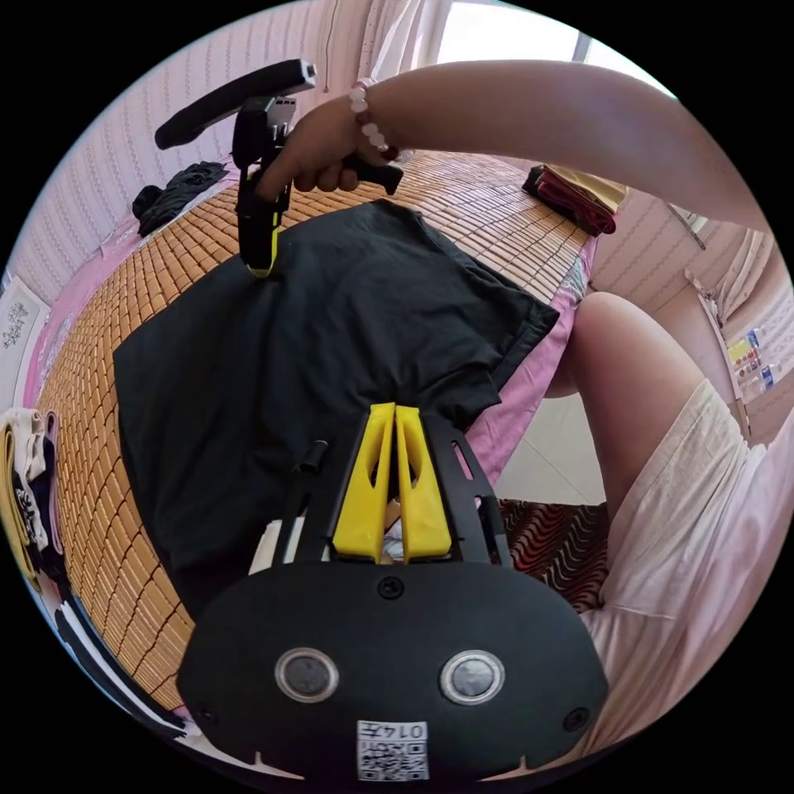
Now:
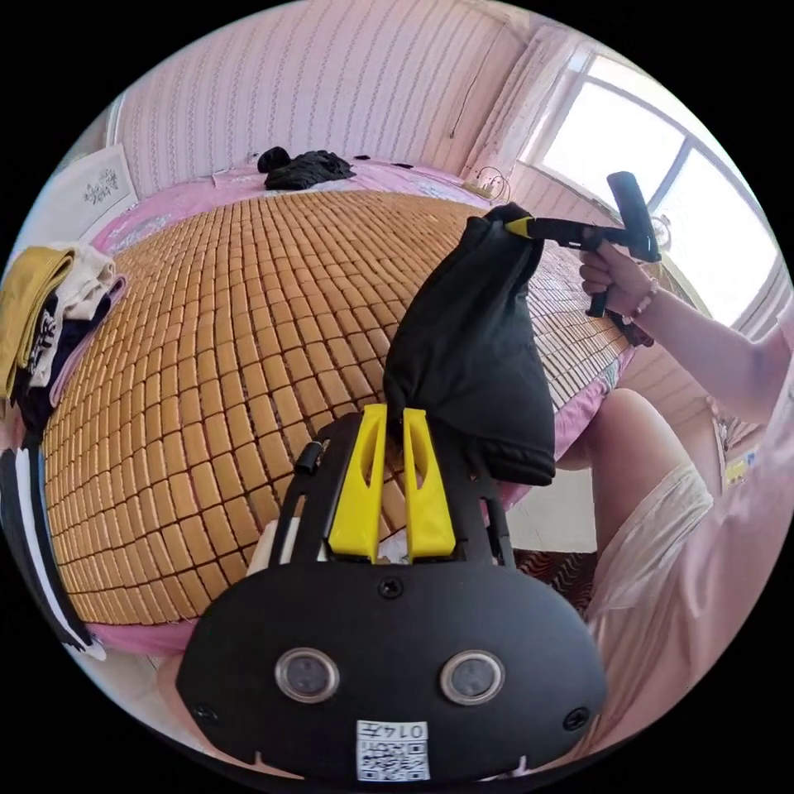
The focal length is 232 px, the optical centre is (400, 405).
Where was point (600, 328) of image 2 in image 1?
[549, 227]
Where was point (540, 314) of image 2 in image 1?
[464, 234]
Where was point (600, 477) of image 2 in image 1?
[594, 416]
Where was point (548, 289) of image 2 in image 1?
[471, 202]
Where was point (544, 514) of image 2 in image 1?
[550, 440]
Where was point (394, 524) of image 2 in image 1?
hidden
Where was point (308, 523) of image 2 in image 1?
on the gripper
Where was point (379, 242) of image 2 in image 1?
hidden
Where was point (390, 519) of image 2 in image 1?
hidden
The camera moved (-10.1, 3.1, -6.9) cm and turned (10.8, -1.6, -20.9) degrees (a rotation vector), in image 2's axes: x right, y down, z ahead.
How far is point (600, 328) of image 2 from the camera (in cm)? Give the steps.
Same point in image 1: (549, 227)
Lens distortion: too large to triangulate
Depth ≈ 50.6 cm
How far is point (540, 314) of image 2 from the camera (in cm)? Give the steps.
Same point in image 1: (464, 234)
Lens distortion: too large to triangulate
Depth ≈ 41.4 cm
